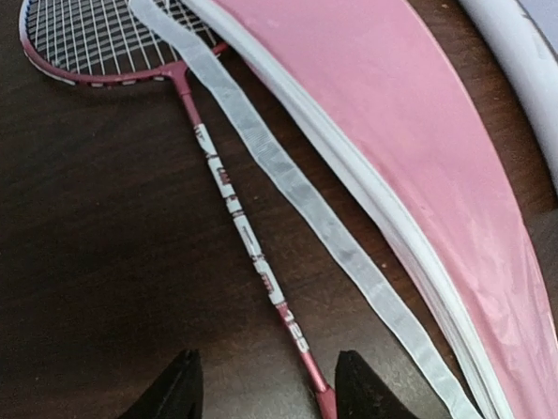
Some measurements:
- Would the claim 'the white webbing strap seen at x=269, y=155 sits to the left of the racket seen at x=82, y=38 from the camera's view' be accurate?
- No
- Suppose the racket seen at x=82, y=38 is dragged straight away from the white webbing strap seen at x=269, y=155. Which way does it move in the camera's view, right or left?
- Left
